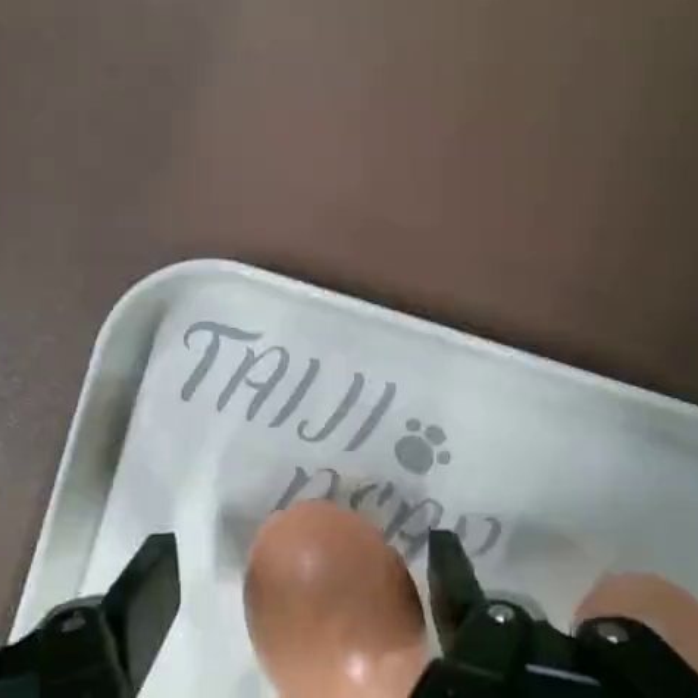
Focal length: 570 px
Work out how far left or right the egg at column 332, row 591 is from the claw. Right: 0.3 inches
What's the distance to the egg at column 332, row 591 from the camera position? Roughly 5.1 inches
